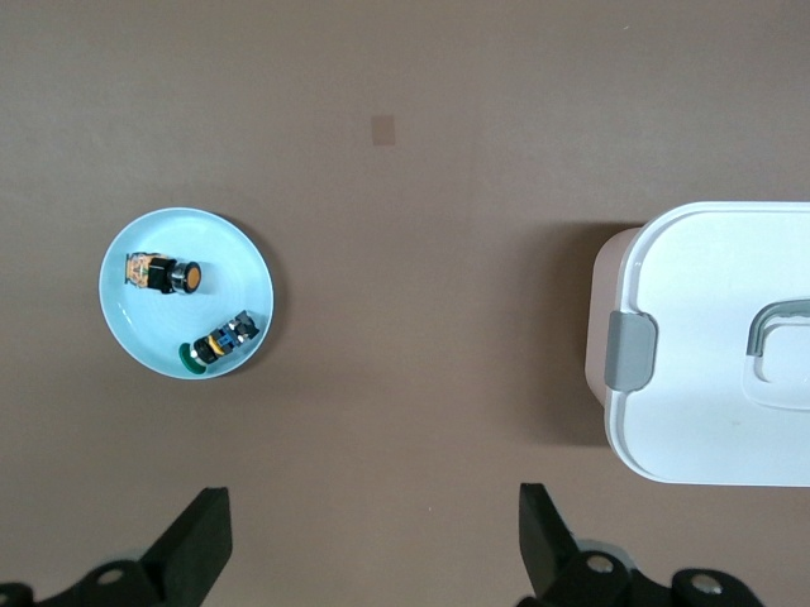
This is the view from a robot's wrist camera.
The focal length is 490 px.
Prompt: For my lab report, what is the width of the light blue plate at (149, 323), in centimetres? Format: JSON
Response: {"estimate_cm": 18.7}

